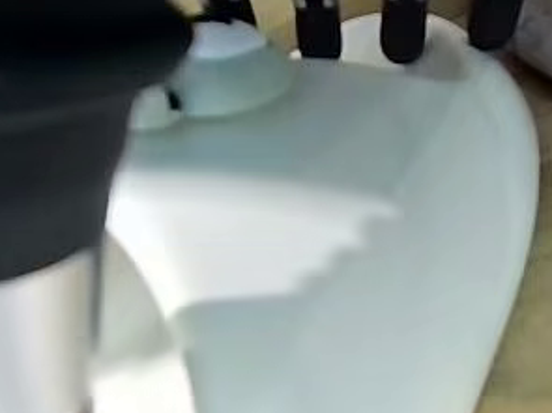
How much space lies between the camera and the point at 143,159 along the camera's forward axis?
5.88 inches

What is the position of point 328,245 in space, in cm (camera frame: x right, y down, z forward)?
(1.2, 0.9, 13.1)

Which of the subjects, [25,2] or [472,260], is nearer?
[25,2]

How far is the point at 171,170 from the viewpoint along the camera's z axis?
14.6 cm

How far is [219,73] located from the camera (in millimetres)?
148

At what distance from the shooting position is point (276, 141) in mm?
145

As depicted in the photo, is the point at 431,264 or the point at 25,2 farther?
the point at 431,264

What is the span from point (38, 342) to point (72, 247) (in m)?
0.012

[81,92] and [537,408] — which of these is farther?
[537,408]

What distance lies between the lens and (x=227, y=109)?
0.151 m

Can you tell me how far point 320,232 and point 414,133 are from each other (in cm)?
3.4

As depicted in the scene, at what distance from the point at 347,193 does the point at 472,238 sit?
0.099 feet

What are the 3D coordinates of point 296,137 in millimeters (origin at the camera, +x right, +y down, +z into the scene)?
(5, -17, 144)

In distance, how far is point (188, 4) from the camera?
238mm

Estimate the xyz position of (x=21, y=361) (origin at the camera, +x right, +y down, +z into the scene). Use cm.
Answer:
(-2.7, 1.7, 7.2)

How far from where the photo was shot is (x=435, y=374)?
0.386 ft

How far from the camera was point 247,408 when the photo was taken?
0.118 m

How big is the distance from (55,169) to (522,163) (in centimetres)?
10.9

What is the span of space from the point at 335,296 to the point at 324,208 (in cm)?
2.1

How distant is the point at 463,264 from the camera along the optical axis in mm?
126
